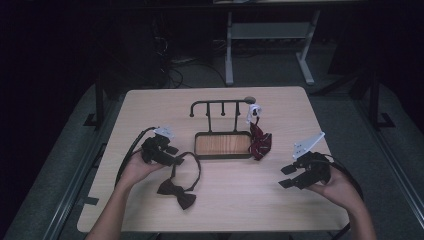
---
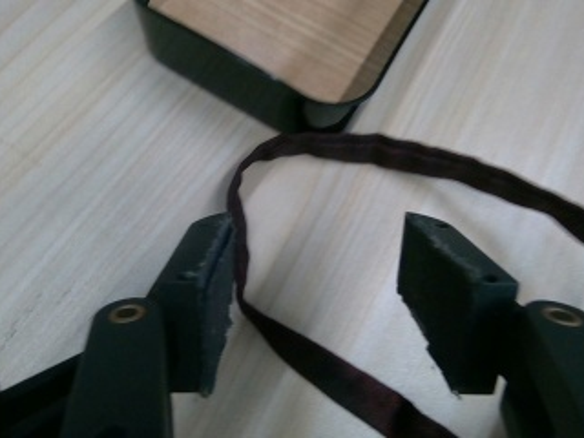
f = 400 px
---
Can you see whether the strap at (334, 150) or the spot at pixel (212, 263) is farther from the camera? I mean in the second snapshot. The strap at (334, 150)
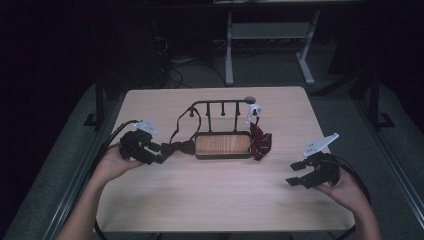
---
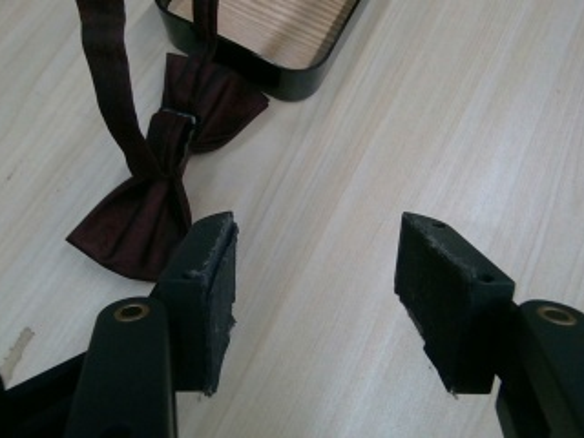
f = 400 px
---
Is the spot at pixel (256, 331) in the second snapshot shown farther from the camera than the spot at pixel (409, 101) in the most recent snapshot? No
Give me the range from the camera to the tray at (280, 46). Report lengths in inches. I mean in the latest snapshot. 8.7 in
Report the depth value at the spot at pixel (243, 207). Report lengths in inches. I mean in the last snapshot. 8.1 in
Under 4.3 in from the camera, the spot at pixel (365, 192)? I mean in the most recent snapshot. No
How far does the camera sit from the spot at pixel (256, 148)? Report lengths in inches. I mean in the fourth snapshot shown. 8.4 in
